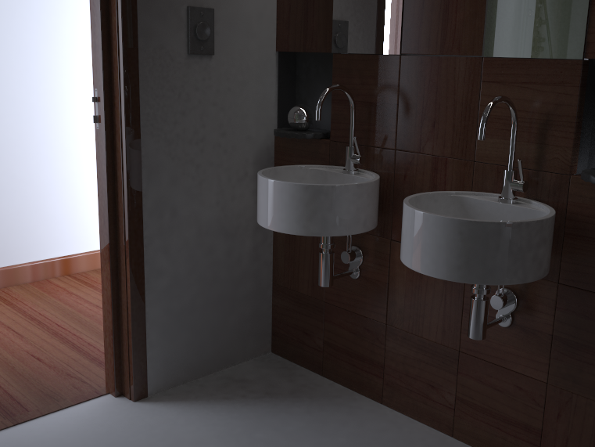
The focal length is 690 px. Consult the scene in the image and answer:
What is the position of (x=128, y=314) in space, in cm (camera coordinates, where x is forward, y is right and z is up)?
(252, -60, -32)

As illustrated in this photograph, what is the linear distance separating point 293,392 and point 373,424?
1.21 ft

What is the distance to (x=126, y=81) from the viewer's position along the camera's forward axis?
2.32m

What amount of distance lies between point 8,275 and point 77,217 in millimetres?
481

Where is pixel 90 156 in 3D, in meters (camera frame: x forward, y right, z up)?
(4.00, -1.17, 0.38)

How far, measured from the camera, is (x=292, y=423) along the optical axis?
244 cm

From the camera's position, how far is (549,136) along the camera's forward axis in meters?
1.94

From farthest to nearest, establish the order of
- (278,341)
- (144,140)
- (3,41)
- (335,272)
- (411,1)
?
1. (3,41)
2. (278,341)
3. (335,272)
4. (144,140)
5. (411,1)

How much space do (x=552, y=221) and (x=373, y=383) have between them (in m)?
1.08

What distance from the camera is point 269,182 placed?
2232mm

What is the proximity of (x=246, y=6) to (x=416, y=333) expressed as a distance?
135 centimetres

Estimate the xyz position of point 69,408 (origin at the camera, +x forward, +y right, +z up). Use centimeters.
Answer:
(254, -81, -66)

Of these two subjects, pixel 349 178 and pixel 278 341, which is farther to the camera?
pixel 278 341

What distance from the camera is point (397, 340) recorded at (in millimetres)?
2478

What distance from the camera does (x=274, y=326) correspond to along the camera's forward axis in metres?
2.98

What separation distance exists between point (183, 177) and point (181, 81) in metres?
0.34

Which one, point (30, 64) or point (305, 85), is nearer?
point (305, 85)

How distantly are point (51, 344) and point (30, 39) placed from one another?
1.62m

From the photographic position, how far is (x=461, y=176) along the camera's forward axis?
2179mm

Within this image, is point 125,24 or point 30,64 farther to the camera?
point 30,64

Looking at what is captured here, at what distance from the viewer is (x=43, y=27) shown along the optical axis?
12.1 ft

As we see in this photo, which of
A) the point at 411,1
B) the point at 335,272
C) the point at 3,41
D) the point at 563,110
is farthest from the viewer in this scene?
the point at 3,41

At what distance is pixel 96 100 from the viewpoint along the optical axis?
7.87ft
